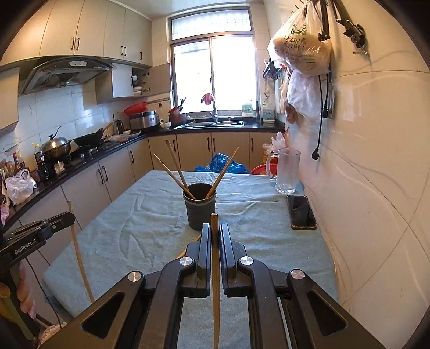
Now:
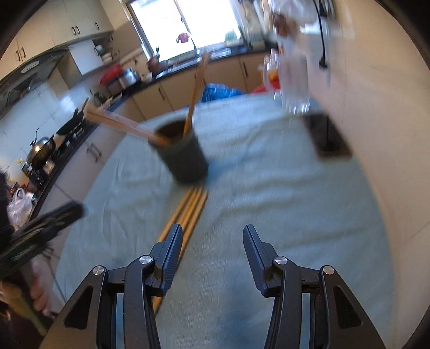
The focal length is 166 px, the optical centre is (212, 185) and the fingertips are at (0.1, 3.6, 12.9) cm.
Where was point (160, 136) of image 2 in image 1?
[189, 190]
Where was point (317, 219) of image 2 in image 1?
[284, 264]
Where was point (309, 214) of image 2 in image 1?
[279, 260]
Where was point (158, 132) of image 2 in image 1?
[190, 189]
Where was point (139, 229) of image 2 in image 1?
[157, 251]
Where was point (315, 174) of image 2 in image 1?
[288, 238]
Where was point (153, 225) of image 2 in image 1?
[169, 251]
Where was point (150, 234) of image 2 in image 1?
[166, 257]
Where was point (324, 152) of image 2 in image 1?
[296, 225]
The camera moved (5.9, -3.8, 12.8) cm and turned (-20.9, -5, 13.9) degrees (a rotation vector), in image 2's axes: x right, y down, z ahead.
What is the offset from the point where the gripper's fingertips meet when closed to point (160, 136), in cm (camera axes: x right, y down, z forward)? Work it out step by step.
In image 1: (189, 190)
Lens distortion: too large to triangulate
Depth by eye ≈ 27.2 cm
Right of the camera ≈ -9.1 cm
Down from the camera ≈ -8.7 cm
Offset = (right, down, depth) − fingertips = (-9.1, -8.7, 27.2) − (0.1, 3.6, 12.9) = (-9.2, -12.3, 14.3) cm
If I closed now, would that point be between the fingertips? no
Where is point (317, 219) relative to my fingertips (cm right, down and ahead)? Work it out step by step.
In image 1: (284, 264)
Lens distortion: too large to triangulate
Depth by eye ≈ 19.0 cm
Right of the camera ≈ 14.5 cm
Down from the camera ≈ 4.7 cm
Offset = (right, down, depth) − fingertips = (14.5, 4.7, 19.0) − (0.1, 3.6, 12.9) = (14.4, 1.1, 6.1) cm
If I closed now, would that point be between the fingertips? no
